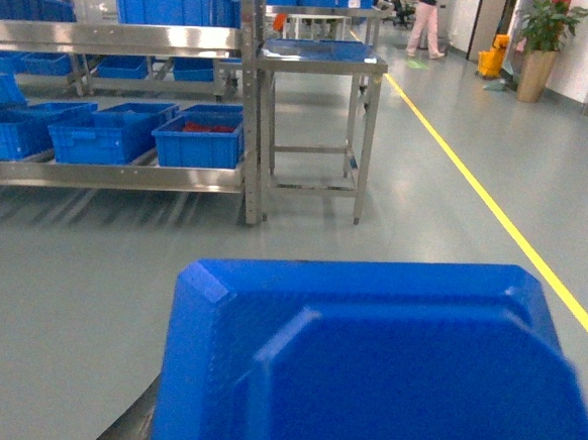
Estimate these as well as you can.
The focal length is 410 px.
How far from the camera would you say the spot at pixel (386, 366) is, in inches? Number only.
2.4

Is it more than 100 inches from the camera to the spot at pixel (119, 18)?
no

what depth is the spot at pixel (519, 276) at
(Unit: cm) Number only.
8.6

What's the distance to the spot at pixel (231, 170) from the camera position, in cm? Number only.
173.9

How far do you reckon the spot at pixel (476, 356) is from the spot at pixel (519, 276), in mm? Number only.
34

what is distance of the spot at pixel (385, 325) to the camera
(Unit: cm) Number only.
6.2

